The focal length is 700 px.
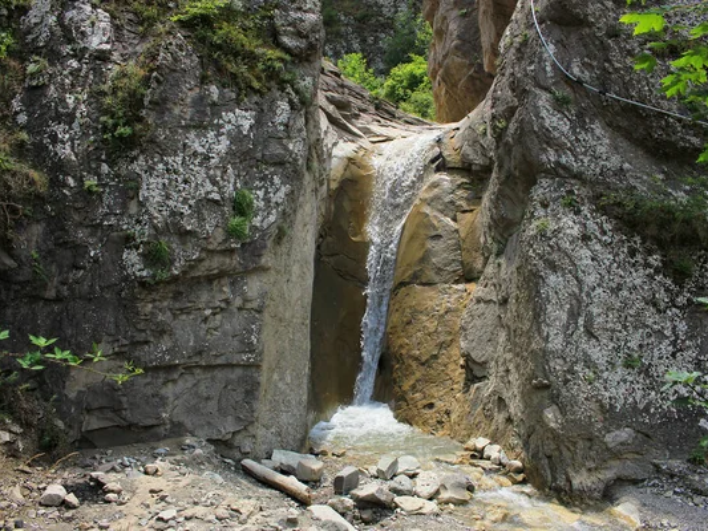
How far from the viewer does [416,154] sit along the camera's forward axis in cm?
1541

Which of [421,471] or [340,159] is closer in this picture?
[421,471]

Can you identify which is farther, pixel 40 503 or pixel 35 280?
pixel 35 280

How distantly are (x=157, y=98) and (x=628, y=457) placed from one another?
7356mm

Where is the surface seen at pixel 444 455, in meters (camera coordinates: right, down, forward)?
(1.30, 2.75, 10.12)

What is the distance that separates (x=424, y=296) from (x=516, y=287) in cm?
326

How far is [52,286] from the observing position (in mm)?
8349

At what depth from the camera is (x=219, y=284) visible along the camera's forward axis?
9.01m

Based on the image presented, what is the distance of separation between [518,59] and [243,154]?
4.53 meters

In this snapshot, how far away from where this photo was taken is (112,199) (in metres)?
8.61

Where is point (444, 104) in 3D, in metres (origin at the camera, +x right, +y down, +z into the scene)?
(2.87, -5.13, 22.33)

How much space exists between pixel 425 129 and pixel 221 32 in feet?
32.9

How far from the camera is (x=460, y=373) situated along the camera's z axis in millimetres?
11992

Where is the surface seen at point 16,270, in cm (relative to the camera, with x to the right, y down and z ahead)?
(-404, 6, 833)

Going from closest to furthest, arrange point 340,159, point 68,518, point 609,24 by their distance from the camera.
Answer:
point 68,518 → point 609,24 → point 340,159

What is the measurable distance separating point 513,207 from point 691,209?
2470 millimetres

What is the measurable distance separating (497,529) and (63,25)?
825cm

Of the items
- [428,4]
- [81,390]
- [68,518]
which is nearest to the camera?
[68,518]

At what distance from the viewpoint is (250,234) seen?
9128 mm

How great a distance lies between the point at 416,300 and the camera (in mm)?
13318

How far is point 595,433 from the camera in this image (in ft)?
28.1

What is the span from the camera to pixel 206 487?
7.35 meters
